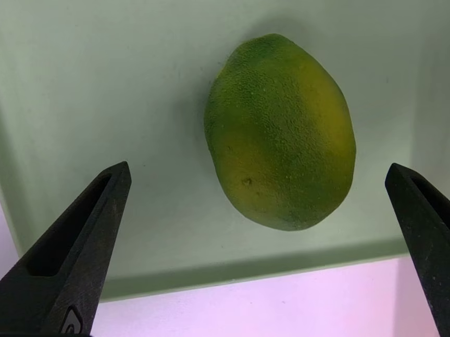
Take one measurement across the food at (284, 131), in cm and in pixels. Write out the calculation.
Real size ~ 5.7 cm
Edge pixels: (211, 154), (348, 113)
Size in pixels = sqrt((348 - 211)**2 + (154 - 113)**2) = 143 px
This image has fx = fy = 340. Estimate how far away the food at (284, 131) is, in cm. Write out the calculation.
Depth = focal length * real size / size in pixels = 340 * 5.7 / 143 = 13.6 cm
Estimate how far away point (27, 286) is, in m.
0.069
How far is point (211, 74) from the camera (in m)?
0.173
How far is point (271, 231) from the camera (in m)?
0.209
